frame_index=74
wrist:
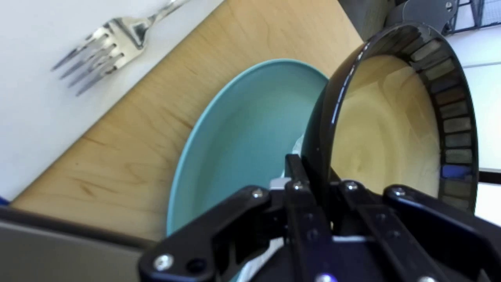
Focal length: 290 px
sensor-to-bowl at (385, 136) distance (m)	0.224
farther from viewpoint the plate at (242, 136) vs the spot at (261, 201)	plate at (242, 136)
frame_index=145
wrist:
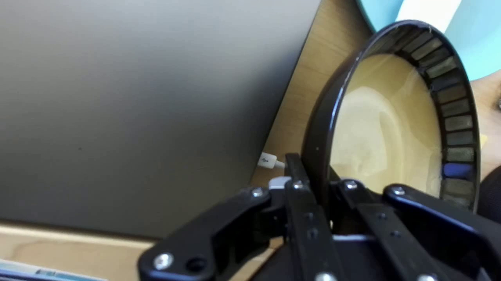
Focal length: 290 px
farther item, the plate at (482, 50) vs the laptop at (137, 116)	plate
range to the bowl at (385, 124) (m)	0.218
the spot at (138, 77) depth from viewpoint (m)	0.167
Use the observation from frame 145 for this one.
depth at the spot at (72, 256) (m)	0.184
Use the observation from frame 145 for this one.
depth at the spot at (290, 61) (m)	0.194
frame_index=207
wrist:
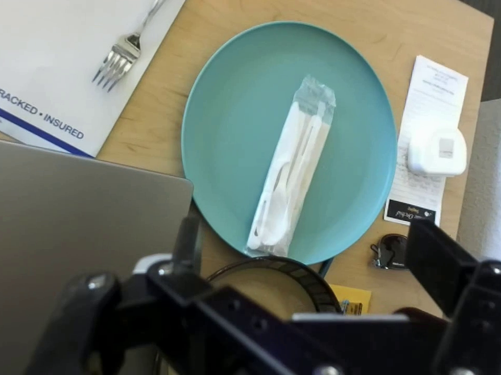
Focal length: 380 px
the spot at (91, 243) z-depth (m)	0.326
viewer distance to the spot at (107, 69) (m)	0.352
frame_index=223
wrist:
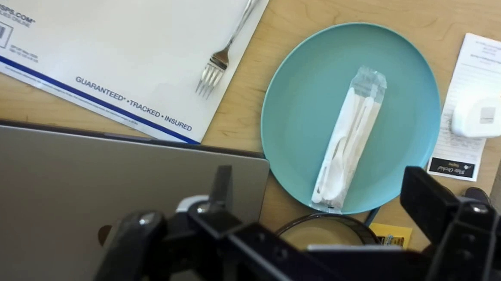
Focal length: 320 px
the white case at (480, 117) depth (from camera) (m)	0.461
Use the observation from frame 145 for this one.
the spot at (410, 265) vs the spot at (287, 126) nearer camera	spot at (410, 265)
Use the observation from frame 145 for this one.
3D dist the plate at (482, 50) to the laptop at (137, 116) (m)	0.320
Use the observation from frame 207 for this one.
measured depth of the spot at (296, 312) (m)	0.427
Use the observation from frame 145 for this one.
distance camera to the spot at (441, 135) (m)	0.232
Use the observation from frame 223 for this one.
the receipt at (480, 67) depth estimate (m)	0.471
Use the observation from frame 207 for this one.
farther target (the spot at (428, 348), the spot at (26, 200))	spot at (26, 200)
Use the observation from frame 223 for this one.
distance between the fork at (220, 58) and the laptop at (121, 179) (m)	0.191
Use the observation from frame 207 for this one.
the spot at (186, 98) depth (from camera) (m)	0.387
